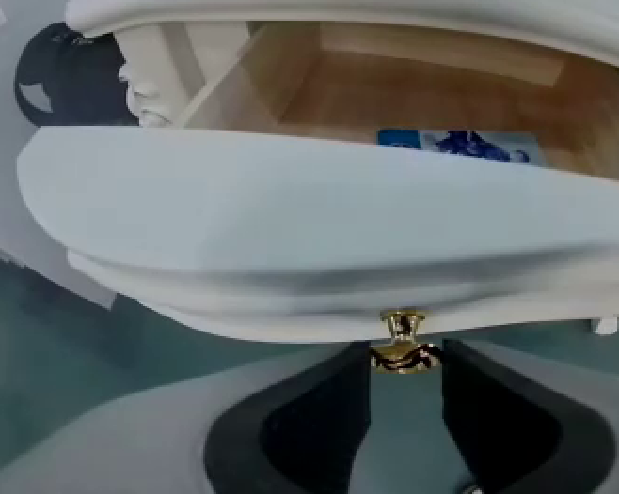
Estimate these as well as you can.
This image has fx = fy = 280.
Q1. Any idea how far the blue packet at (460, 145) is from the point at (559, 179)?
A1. 14.4cm.

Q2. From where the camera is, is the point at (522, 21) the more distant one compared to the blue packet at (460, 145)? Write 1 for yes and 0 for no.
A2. 0

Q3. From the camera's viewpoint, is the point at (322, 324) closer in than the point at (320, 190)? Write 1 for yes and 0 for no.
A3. 0

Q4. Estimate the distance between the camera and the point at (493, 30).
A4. 9.9cm.

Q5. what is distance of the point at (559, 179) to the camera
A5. 7.2cm.

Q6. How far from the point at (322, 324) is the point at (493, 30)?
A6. 17.1cm.

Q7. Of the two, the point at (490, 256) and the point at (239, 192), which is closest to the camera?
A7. The point at (490, 256).

